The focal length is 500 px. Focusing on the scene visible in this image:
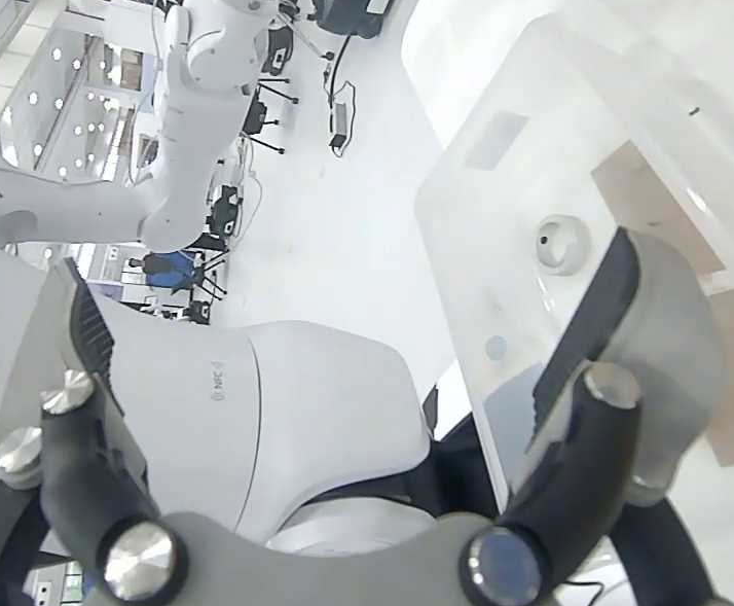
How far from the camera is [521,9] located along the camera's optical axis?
18.51 inches

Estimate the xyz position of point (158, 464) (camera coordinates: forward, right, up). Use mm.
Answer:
(416, -171, -137)

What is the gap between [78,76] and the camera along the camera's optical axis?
447.3cm

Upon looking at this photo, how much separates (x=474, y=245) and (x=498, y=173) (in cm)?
7.3

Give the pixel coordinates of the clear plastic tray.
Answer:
(466, 192)

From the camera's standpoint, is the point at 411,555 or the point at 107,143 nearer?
the point at 411,555

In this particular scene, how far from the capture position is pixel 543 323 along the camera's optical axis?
1.416ft

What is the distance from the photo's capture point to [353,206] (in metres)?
2.400

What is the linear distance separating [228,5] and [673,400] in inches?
19.84

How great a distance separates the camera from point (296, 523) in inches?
19.46

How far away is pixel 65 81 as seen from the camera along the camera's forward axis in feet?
14.770

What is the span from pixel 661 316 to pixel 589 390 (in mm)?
19

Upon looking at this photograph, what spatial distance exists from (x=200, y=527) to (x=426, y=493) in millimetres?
529

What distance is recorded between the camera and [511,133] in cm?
39.7

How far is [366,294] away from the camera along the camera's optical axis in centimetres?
220.1

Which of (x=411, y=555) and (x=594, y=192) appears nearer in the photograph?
(x=411, y=555)

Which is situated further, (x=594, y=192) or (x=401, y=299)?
(x=401, y=299)

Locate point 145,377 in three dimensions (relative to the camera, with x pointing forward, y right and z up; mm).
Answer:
(435, -194, -68)
